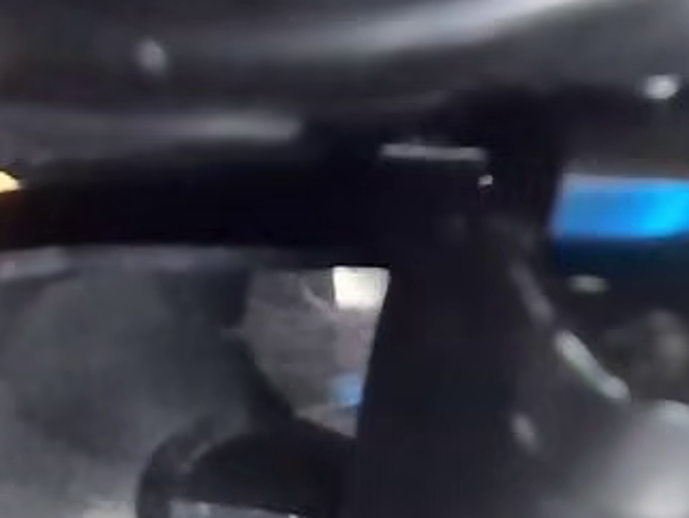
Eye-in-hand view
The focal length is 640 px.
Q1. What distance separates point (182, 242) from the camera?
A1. approx. 7.0 cm

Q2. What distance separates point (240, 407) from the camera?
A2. approx. 11.5 cm

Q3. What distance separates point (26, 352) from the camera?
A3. approx. 10.6 cm

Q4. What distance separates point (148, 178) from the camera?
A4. approx. 6.9 cm

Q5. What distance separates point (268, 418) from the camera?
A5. approx. 11.6 cm

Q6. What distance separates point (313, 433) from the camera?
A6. approx. 11.7 cm

